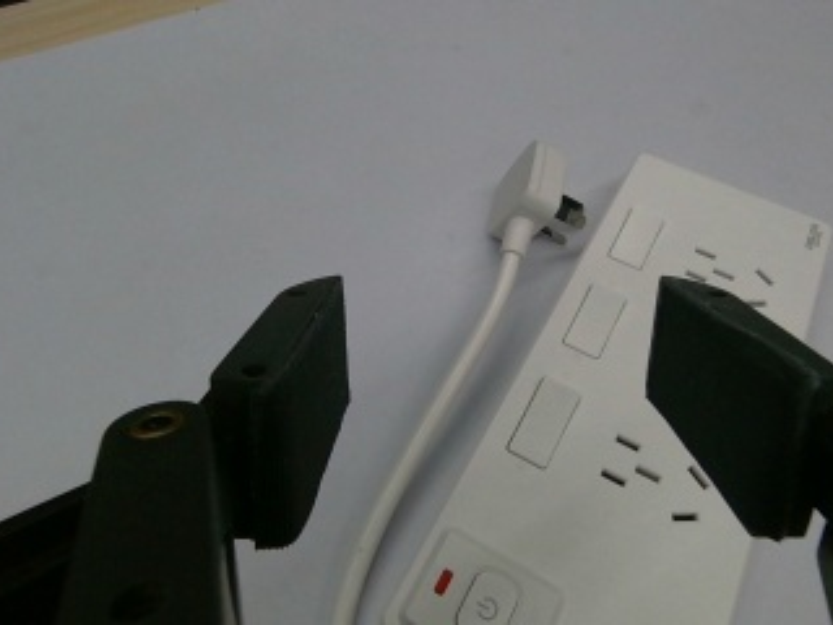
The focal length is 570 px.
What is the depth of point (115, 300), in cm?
23.7
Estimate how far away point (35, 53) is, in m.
0.320
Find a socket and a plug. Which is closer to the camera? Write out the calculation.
Socket: pixel (592, 522), depth ≈ 16.9 cm
Plug: pixel (532, 204), depth ≈ 22.6 cm
Compare the depths: 16.9 < 22.6
Closer to the camera: socket
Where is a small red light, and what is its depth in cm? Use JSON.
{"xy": [446, 574], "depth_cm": 15.9}
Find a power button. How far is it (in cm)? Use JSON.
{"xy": [495, 592], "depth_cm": 15.7}
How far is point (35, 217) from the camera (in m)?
0.258
